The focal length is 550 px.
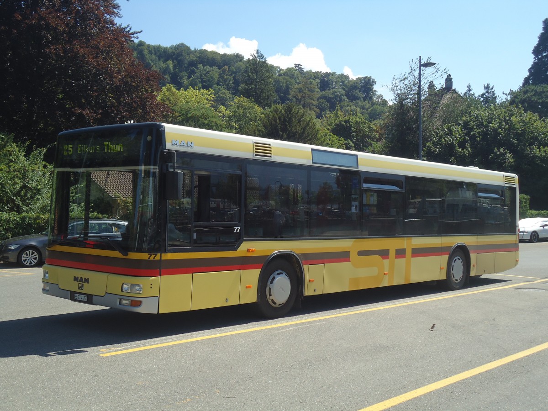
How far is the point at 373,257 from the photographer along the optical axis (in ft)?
35.3

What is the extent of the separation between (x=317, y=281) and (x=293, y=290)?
557mm

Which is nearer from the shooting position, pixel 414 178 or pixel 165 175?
pixel 165 175

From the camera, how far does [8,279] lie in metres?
13.7

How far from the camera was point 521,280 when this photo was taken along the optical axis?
49.9 ft

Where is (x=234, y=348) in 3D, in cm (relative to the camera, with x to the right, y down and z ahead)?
(-51, 182, 694)

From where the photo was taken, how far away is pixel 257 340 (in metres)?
7.43

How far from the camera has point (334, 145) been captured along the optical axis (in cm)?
7694

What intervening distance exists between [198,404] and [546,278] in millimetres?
13624

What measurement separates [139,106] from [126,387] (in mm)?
23072

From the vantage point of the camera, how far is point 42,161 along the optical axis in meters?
20.9

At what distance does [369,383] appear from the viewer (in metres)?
5.61

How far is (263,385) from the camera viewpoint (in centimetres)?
545

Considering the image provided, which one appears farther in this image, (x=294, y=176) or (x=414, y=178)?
(x=414, y=178)

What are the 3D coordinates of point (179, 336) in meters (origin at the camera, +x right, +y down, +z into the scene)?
(-1.31, 1.83, 7.61)

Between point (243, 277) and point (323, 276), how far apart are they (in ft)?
6.32

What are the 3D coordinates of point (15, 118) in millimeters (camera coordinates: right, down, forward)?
(-11919, -4008, 25203)

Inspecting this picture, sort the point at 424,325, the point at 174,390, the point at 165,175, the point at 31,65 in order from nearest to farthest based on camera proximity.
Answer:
the point at 174,390
the point at 165,175
the point at 424,325
the point at 31,65

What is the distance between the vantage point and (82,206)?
26.5 ft

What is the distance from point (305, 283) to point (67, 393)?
5.01m

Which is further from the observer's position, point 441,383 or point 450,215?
point 450,215

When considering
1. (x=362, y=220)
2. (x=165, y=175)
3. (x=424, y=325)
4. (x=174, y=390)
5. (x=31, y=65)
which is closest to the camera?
(x=174, y=390)

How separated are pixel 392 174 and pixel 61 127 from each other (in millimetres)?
18279
